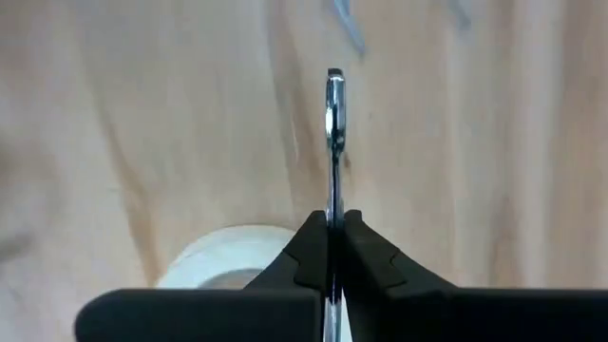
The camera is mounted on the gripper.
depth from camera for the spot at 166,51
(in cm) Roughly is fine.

It's about 15 cm away.

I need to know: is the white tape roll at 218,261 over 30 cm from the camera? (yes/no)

no

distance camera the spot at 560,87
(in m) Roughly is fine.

0.17 m or so.

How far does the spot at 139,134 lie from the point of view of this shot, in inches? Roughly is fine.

Around 6 in.

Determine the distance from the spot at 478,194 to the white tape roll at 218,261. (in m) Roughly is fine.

It's about 0.15 m.

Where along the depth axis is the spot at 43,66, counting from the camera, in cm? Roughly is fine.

Looks like 15 cm.

